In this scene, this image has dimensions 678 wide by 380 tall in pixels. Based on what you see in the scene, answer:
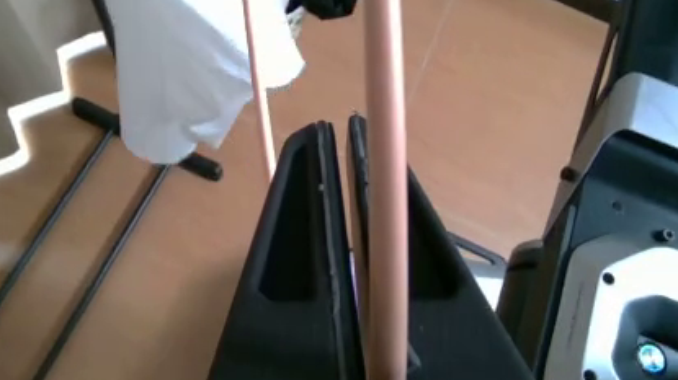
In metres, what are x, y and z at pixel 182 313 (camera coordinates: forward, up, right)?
(1.155, -0.270, -0.344)

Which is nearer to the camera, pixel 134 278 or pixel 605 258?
pixel 605 258

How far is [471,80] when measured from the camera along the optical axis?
1512 millimetres

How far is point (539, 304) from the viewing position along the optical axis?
37.8 cm

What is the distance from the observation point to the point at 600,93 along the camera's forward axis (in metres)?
0.43

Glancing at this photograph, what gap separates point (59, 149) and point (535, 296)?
1.18 meters

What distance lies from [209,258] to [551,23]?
1217mm

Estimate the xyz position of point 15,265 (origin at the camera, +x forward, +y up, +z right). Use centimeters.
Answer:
(112.2, -16.6, -71.0)

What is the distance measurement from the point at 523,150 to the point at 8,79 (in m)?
1.26

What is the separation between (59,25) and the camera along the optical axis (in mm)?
1198

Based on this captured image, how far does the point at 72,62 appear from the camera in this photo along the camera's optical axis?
1.31 metres

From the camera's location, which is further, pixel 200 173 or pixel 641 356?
pixel 200 173

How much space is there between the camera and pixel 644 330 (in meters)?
0.36

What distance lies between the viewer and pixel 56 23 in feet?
3.90

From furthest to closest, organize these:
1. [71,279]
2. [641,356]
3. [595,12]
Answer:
[595,12] → [71,279] → [641,356]

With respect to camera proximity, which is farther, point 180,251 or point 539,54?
point 539,54

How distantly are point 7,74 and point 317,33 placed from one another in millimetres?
780

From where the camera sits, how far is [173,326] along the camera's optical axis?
114.3 cm

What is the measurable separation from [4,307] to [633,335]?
3.855ft

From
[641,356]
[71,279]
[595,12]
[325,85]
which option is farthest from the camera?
[595,12]

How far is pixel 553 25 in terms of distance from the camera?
162.9cm

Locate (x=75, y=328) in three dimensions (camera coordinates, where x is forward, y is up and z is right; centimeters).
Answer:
(110.7, -29.6, -56.0)

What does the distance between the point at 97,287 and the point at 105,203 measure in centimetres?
19.7
